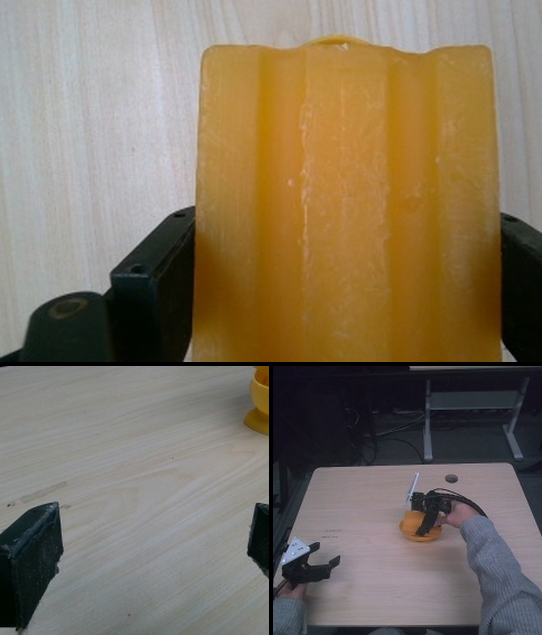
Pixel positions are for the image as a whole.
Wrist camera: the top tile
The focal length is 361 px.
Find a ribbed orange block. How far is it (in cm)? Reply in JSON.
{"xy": [345, 224], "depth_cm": 7.6}
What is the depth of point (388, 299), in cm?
7.6
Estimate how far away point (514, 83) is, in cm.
16.8
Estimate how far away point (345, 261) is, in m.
0.08
